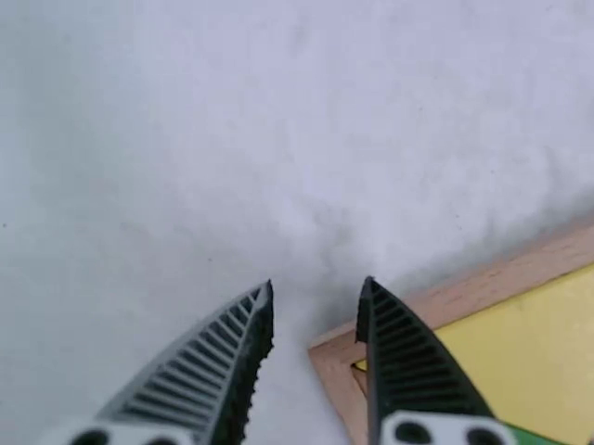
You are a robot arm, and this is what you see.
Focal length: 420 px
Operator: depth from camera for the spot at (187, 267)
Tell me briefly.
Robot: The spot at (187, 267) sits about 137 millimeters away.
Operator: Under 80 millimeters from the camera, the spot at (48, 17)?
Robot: no
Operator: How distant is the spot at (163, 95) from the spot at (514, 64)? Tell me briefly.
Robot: That's roughly 106 millimeters.
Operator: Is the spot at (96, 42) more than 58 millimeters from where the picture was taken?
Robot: yes
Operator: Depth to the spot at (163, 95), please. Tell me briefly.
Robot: It's 133 millimeters away.
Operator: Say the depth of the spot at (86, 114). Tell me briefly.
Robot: Close to 137 millimeters.
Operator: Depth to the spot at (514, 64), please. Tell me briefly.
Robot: Depth: 121 millimeters.
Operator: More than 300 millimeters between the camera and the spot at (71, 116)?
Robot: no
